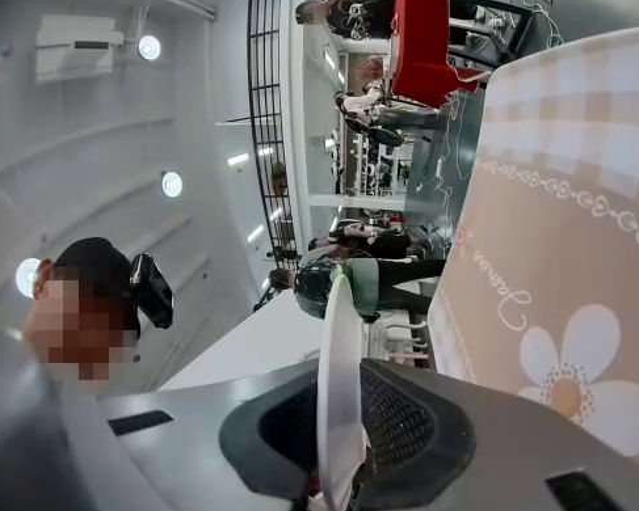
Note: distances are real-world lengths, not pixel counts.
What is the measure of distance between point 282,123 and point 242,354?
14.744ft

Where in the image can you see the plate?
(335, 328)

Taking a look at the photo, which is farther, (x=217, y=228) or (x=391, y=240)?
(x=217, y=228)

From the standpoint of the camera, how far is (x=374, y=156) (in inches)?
161.36

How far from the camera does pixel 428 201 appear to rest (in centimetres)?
255.5

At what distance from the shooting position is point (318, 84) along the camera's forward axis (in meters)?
4.095

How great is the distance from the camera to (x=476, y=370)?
0.235 m

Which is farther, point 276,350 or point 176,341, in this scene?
point 176,341

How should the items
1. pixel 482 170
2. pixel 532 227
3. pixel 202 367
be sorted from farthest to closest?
pixel 202 367
pixel 482 170
pixel 532 227

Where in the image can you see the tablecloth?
[613, 262]

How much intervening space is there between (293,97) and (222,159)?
9.254ft

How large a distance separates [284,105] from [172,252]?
4.766 m

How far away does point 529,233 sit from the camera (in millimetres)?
160

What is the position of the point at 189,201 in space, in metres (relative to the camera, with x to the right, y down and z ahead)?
(-3.771, -1.558, 5.244)

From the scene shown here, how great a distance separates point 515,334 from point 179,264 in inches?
266.70

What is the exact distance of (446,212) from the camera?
1873mm

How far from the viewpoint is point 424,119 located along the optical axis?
208.7cm

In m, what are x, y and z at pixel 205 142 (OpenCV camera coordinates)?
(-3.271, -3.140, 4.869)

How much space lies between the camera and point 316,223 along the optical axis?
5507 millimetres
